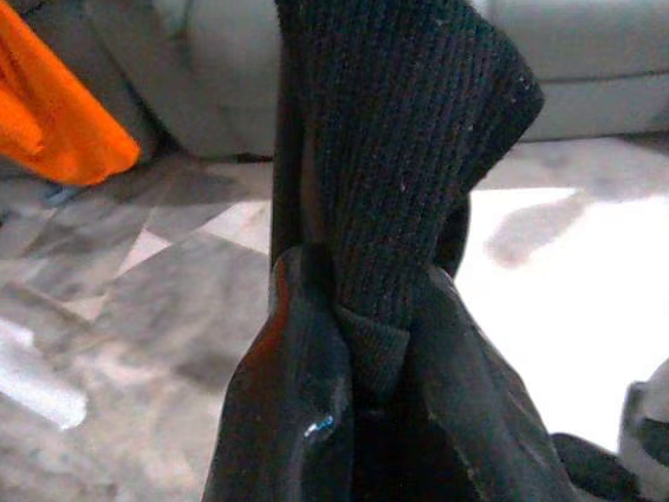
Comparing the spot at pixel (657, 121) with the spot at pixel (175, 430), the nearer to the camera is the spot at pixel (175, 430).
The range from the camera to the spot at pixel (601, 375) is 78.0 cm.
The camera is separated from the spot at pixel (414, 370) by 6.2 cm.
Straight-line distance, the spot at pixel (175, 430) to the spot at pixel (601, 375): 71.5 cm.
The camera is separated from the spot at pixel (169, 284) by 98.1 cm.
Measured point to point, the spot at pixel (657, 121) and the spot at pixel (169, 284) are 107.2 cm apart.
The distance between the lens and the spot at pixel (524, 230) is 95.9 cm.
